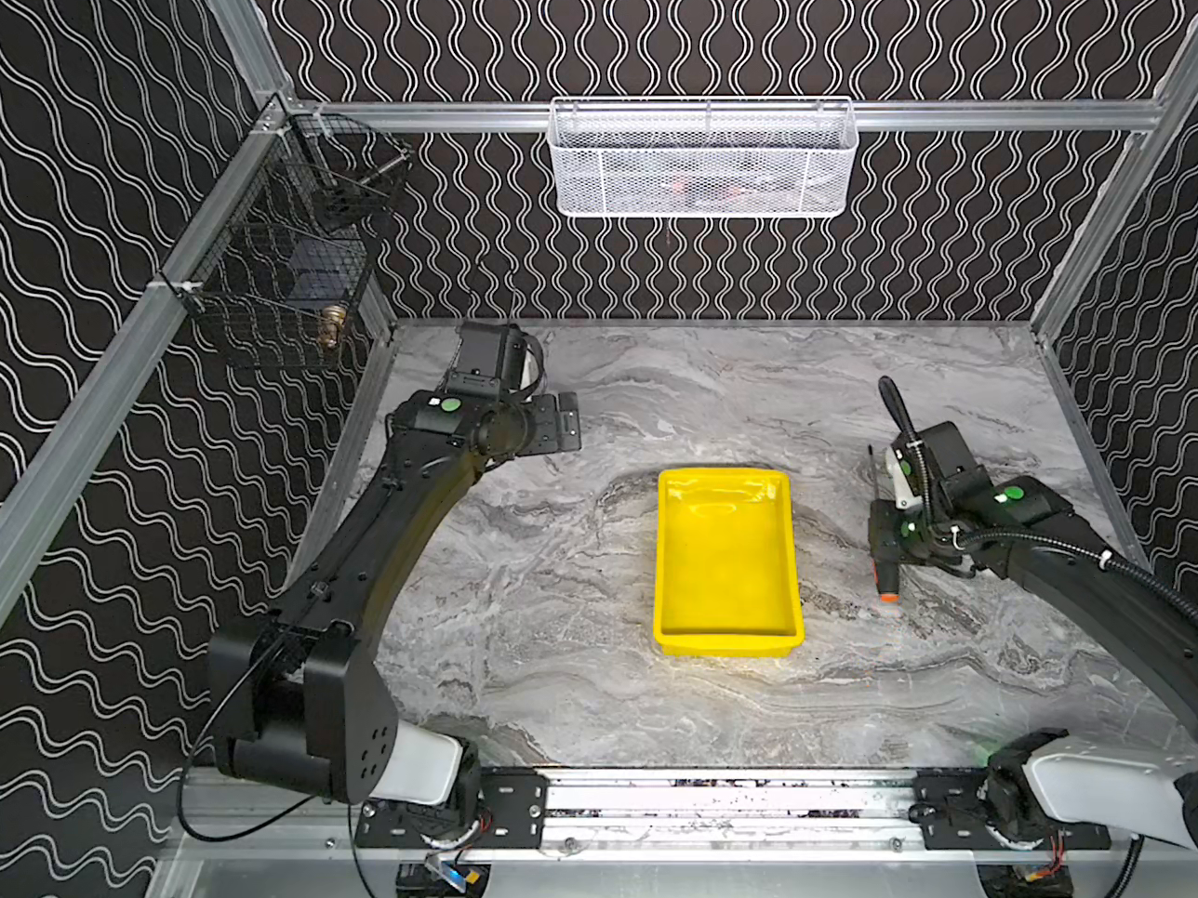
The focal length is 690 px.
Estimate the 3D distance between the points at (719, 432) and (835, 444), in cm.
18.0
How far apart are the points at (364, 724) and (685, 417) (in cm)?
71.7
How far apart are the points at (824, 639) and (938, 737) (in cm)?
16.5
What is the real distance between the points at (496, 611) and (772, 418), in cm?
49.8
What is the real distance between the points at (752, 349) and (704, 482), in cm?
29.0
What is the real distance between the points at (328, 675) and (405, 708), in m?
0.487
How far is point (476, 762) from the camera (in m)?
0.683
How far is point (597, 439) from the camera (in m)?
1.080
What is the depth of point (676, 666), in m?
0.862
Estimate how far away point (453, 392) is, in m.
0.641
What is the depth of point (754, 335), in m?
1.217
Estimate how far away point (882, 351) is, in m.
1.194
